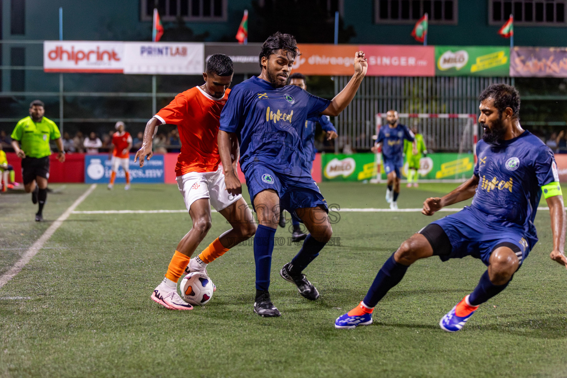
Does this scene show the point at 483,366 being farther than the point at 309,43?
No

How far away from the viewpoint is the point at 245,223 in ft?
14.2

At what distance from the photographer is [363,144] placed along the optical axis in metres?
21.4

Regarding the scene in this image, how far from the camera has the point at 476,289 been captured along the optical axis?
3350mm

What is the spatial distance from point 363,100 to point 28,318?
19.1m

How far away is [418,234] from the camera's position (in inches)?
132

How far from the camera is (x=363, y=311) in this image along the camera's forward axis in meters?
3.46

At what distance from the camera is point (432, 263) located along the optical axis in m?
5.72

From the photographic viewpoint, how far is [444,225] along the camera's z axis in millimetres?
3375

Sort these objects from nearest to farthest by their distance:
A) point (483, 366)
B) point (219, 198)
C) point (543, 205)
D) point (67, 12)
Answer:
point (483, 366) → point (219, 198) → point (543, 205) → point (67, 12)

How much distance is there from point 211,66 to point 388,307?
222 centimetres

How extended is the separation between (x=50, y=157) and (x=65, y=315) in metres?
17.1

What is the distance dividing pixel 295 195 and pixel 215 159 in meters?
0.85

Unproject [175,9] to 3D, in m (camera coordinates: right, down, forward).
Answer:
(-4.99, -8.27, 25.11)

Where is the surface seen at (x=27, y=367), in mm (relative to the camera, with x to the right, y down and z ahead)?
(-1309, 911, 2789)

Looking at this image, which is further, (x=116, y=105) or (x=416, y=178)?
(x=116, y=105)

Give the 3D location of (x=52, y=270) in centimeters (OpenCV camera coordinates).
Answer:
(-223, 79, 527)

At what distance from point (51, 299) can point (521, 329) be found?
11.0 ft

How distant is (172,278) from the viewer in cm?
409

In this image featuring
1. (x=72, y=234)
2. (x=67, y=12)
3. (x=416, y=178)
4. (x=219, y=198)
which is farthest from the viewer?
(x=67, y=12)

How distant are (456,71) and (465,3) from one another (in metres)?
6.21

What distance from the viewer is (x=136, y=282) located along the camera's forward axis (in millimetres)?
4781

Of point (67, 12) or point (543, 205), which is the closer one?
point (543, 205)
